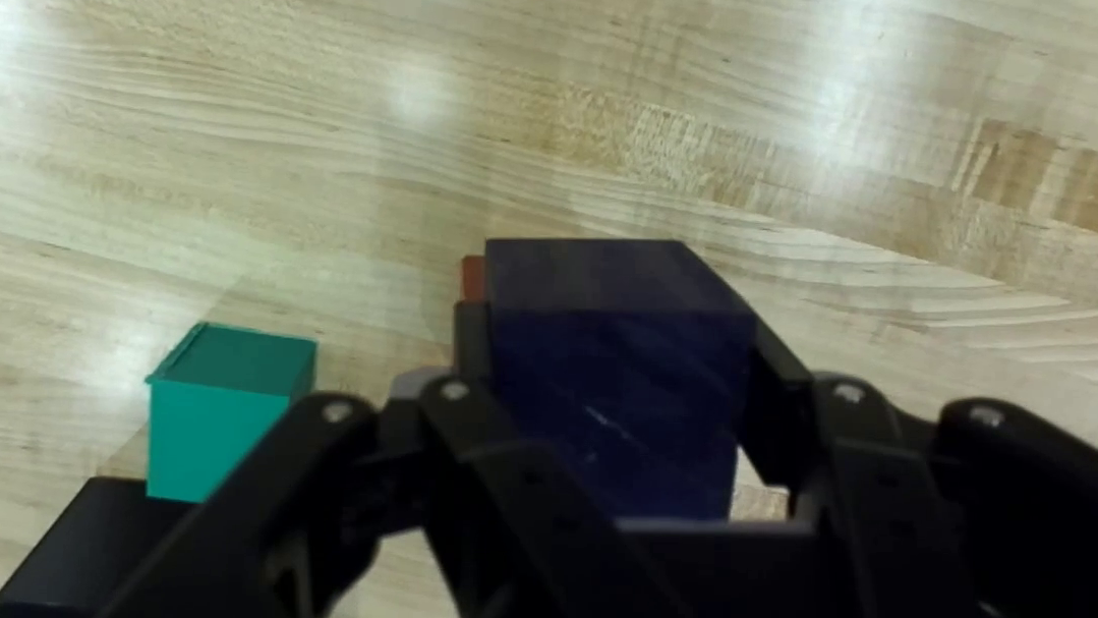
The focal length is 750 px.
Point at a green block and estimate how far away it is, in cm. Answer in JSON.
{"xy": [232, 376], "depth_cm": 24.5}
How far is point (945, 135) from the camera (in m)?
0.257
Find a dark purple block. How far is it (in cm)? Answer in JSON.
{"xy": [621, 332], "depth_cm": 13.7}
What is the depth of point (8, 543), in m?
0.307
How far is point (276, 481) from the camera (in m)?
0.099
